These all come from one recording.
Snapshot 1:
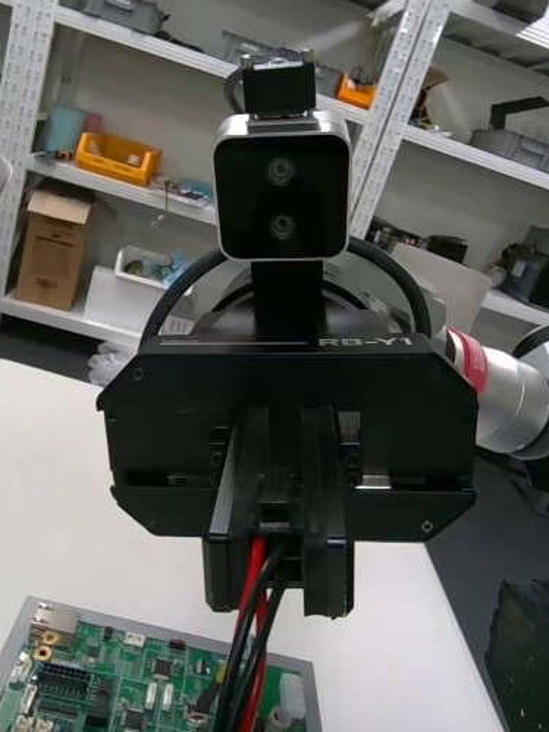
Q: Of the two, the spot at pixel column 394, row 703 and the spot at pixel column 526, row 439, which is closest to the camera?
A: The spot at pixel column 526, row 439.
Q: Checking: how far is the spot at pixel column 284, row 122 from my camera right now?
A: 18.1 centimetres.
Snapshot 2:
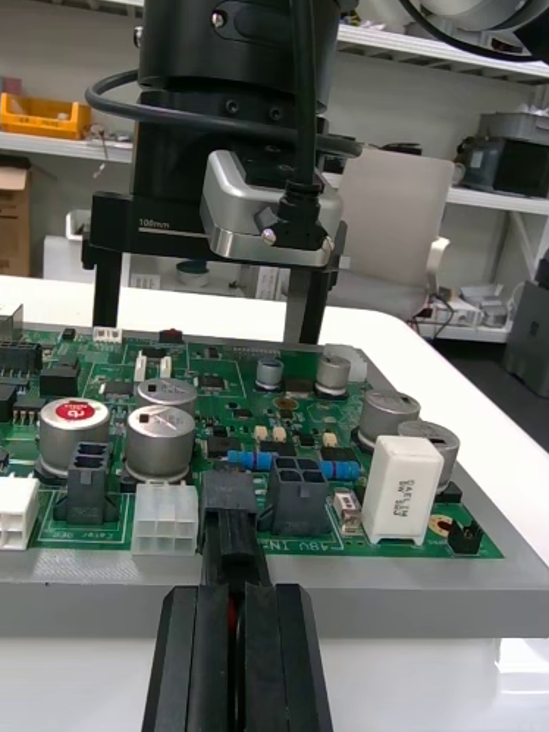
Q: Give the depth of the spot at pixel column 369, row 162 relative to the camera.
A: 240.4 centimetres.
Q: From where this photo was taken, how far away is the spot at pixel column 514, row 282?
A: 314.7 centimetres.
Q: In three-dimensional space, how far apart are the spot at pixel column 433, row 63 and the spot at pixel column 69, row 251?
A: 191.6 centimetres.
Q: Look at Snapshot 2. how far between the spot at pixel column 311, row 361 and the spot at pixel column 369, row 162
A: 234.9 centimetres.
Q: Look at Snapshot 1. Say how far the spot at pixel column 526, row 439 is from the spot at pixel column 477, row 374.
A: 6.0 centimetres.
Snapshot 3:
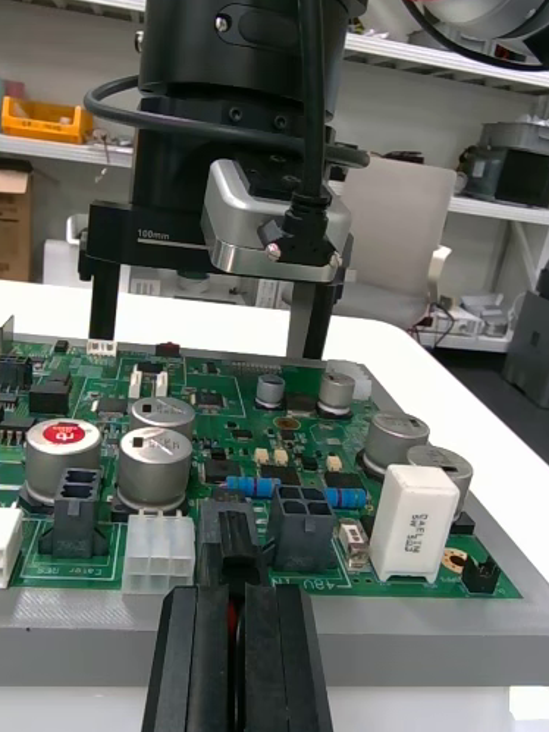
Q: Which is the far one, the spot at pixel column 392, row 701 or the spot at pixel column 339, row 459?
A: The spot at pixel column 339, row 459.
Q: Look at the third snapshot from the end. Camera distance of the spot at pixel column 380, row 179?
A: 260.6 centimetres.
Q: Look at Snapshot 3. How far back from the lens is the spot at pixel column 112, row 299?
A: 24.8 centimetres.
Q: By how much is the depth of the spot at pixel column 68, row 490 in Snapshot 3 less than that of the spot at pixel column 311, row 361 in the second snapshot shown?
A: 12.2 centimetres.
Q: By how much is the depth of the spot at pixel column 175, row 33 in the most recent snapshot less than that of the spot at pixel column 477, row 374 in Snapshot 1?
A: 17.0 centimetres.
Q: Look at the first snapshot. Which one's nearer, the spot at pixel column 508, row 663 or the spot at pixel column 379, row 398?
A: The spot at pixel column 508, row 663.
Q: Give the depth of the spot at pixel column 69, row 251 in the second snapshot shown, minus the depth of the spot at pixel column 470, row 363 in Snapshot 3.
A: -74.3 centimetres.
